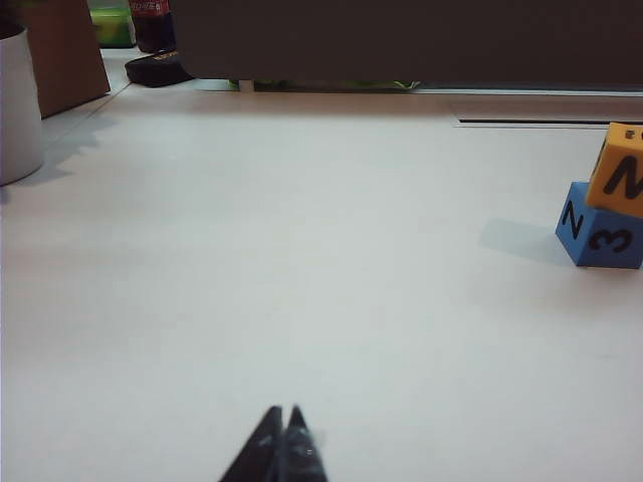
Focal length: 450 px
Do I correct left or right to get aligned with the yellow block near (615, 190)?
Right.
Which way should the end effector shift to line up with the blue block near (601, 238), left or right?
Right.
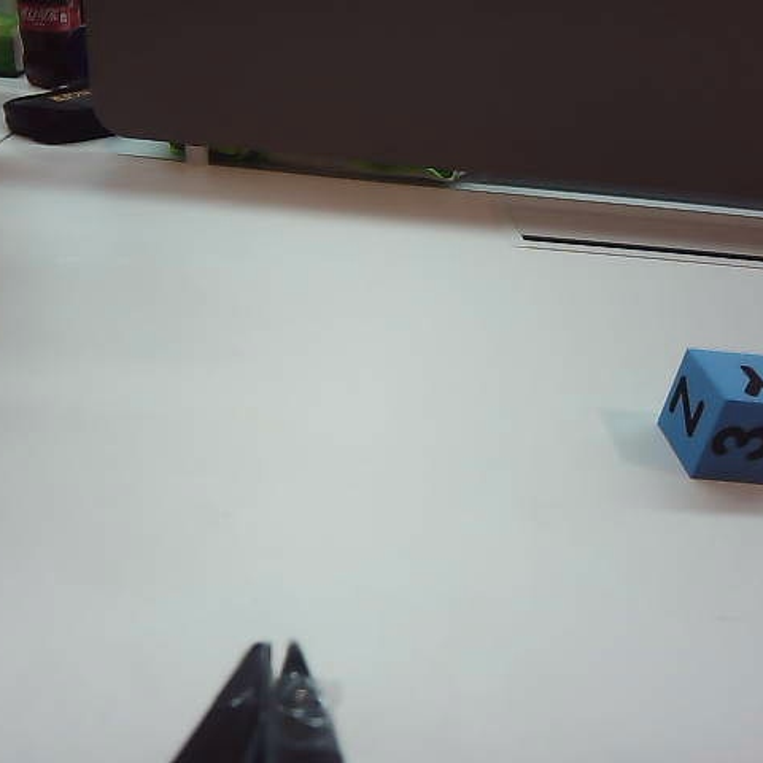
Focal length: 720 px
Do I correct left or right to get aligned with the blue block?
Right.
